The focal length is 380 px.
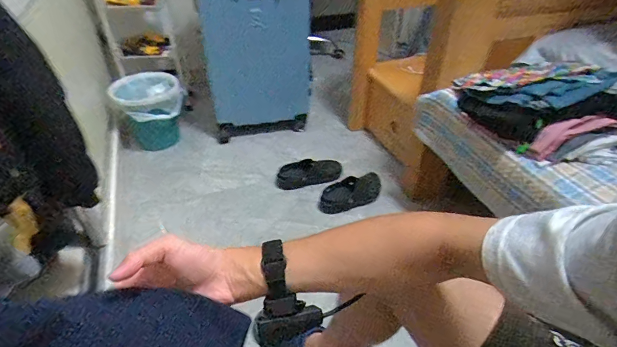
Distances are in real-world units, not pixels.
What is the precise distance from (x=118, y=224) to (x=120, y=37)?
0.90 m

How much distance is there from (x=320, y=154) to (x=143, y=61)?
0.91 meters

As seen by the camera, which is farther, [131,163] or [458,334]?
[131,163]

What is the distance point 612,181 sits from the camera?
81.1cm

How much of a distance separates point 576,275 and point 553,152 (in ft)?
2.20

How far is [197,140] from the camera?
5.178 ft

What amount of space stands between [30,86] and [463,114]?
951mm

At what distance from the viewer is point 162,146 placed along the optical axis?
1.64m

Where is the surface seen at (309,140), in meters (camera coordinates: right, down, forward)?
(0.003, -0.132, 1.536)

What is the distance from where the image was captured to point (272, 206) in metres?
1.28

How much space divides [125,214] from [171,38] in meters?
0.87

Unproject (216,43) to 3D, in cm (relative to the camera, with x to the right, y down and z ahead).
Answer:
(-36.4, -51.1, 149.5)

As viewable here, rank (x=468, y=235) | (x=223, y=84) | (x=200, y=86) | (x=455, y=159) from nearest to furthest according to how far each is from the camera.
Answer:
1. (x=468, y=235)
2. (x=455, y=159)
3. (x=223, y=84)
4. (x=200, y=86)

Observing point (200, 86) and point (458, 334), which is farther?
point (200, 86)

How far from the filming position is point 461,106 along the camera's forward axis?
3.236ft

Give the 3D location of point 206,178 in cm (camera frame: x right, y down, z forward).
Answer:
(-37.3, 1.7, 138.8)

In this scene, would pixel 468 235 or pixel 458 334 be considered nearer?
pixel 468 235

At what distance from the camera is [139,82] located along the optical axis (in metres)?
1.56

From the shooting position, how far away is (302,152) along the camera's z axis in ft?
5.03

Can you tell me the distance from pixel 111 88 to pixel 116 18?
287mm

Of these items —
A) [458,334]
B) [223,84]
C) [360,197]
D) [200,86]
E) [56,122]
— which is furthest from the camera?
[200,86]

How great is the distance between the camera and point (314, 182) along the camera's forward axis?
1359 mm

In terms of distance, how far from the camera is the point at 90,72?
1670mm
